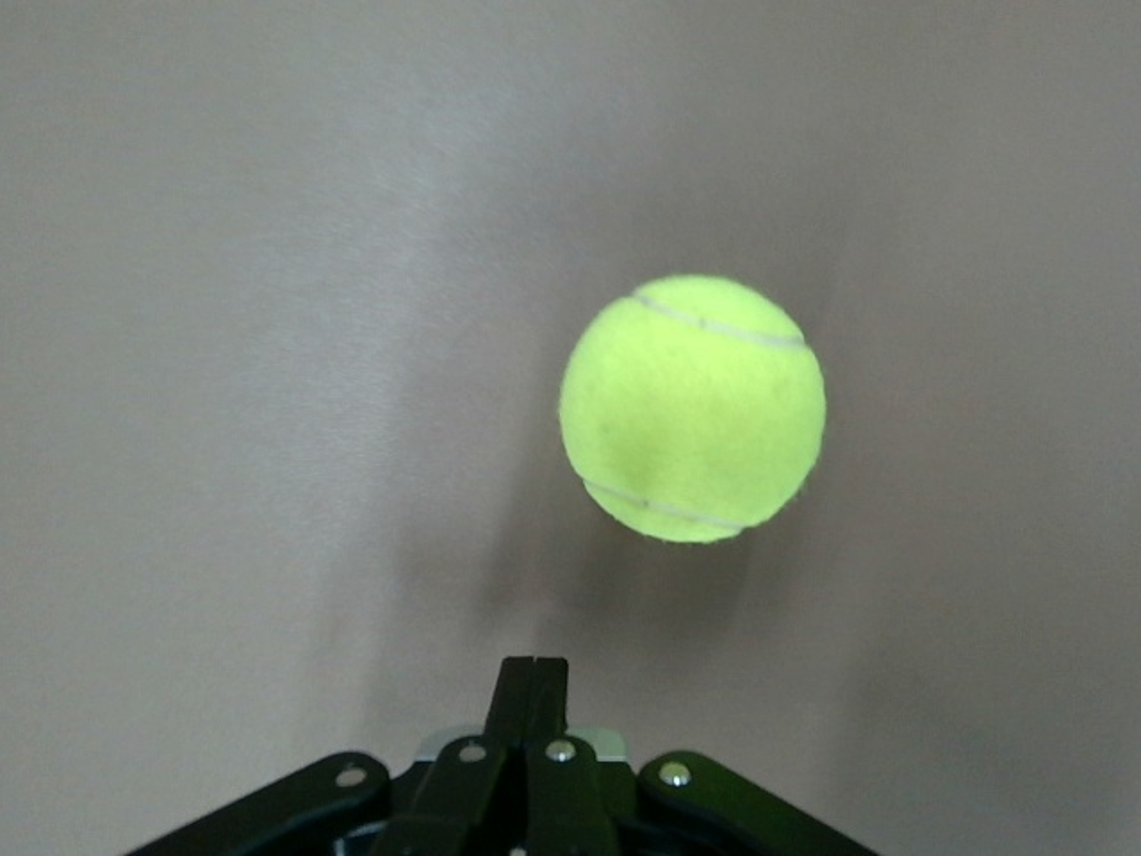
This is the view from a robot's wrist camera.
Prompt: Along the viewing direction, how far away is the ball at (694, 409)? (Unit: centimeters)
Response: 16

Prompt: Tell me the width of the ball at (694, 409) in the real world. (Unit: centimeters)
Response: 6

